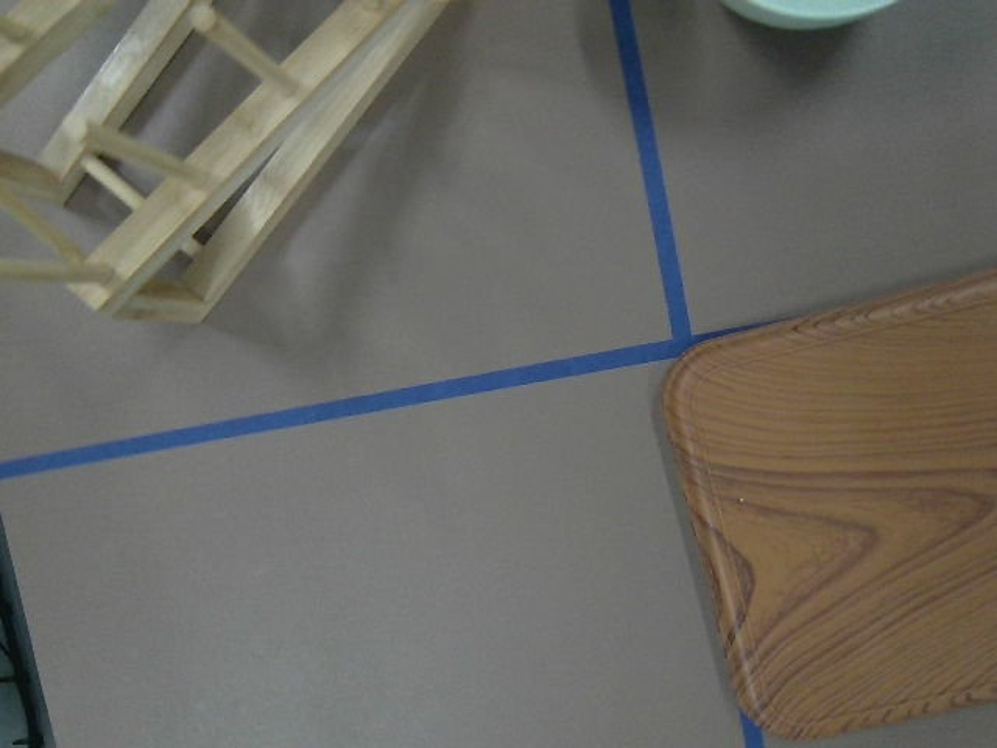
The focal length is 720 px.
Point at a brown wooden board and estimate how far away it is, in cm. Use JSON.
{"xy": [835, 435], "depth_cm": 36.5}
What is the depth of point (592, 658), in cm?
39.3
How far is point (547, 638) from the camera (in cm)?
39.5
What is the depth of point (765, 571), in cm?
37.2
